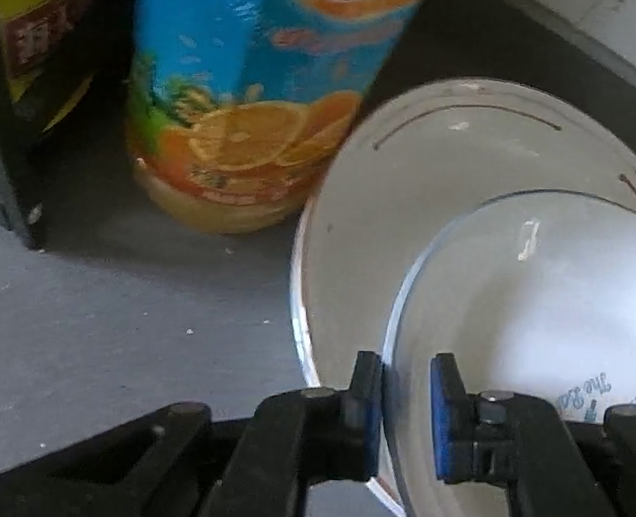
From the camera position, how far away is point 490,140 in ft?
0.834

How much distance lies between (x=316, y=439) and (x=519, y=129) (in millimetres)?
202

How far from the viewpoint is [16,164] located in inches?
6.96

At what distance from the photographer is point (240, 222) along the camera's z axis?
0.761 ft

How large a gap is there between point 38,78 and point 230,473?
0.506 feet

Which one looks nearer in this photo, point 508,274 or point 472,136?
point 508,274

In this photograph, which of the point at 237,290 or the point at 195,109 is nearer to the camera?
the point at 195,109

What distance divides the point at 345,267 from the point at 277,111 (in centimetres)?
7.6

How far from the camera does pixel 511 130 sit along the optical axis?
0.256 meters

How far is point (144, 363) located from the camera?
0.715ft

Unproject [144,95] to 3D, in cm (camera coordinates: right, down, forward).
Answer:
(-5.7, -5.1, 18.4)

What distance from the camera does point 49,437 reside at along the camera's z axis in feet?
0.649

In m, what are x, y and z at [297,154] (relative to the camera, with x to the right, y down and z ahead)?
(-0.007, -0.034, 0.195)

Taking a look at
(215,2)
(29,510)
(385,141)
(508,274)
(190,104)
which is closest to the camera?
(29,510)

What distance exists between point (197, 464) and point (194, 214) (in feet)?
0.501

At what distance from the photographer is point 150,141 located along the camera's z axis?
20.2 centimetres

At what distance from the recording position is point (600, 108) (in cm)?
31.6
